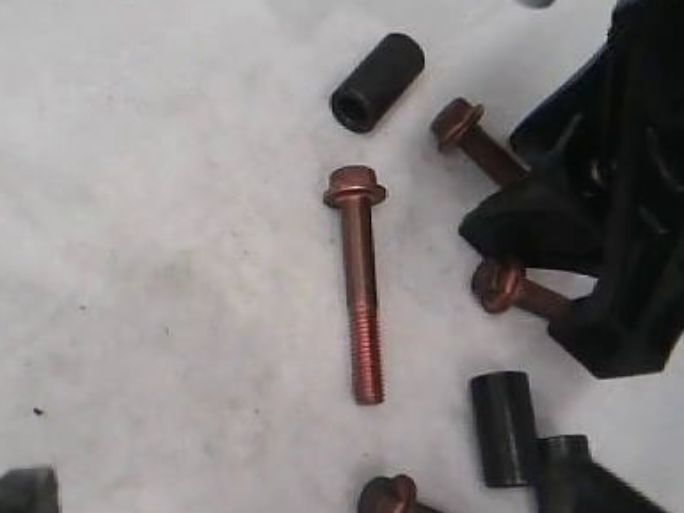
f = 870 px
### I'm checking: pixel (537, 47) further than 5 inches from the camera?
Yes

### What is the depth value of pixel (123, 432), in inches?
Around 9 inches

### How far away from the viewer does pixel (98, 185) sit, in inches?
Around 10 inches

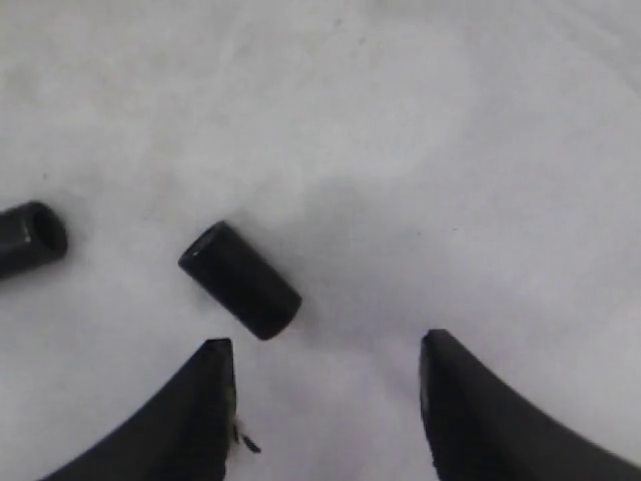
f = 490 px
### I'm checking: pixel (239, 208) further than 12 inches from the camera?
No

### What is the depth value of pixel (144, 324), in inches?
Around 6 inches

### How far away from the viewer does pixel (467, 315) sit, in inches?
Around 7 inches

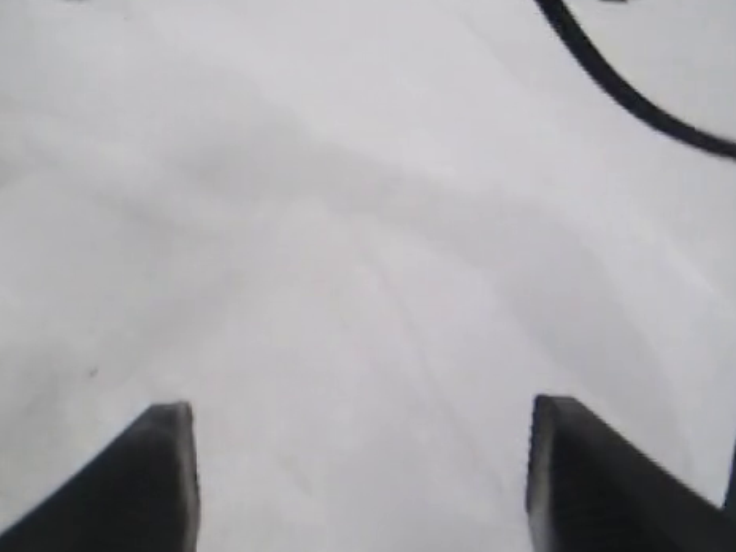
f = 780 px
### I'm checking: pixel (48, 81) further than 10 inches from the camera?
Yes

### What is the depth value of pixel (467, 26), in inches?
Around 25 inches

### How far away from the viewer does pixel (378, 184) sit, in inches?
Around 21 inches

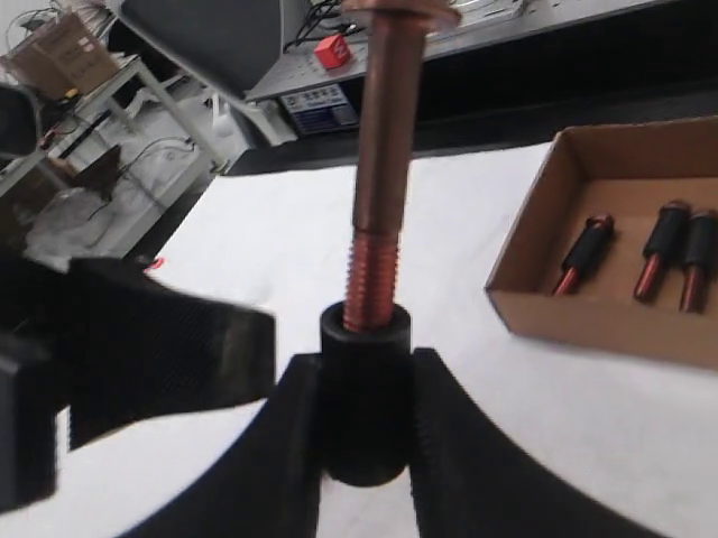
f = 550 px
### I'm checking: pixel (669, 209) further than 8 inches from the camera?
Yes

### What is the depth value of pixel (507, 447), in inches?
Around 3 inches

### How far away from the viewer does pixel (180, 87) sit, in inches?
Around 103 inches

